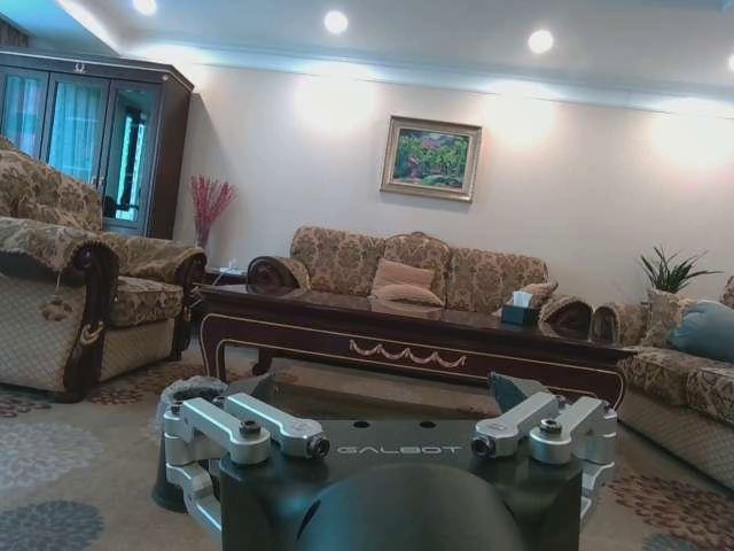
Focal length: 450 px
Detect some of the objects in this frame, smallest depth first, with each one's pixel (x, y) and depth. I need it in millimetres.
- brown patterned sofa: [83, 305], 1725 mm
- brown patterned sofa: [682, 402], 1906 mm
- tissue box: [513, 315], 2069 mm
- blue pillow: [705, 330], 2097 mm
- pink pillow: [408, 293], 2992 mm
- wooden side table: [213, 276], 3152 mm
- pink pillow: [389, 272], 3501 mm
- green potted plant: [665, 272], 3517 mm
- brown patterned sofa: [323, 260], 3608 mm
- dark wooden cabinet: [117, 126], 3689 mm
- framed painting: [423, 157], 3867 mm
- red dried flower: [210, 198], 3896 mm

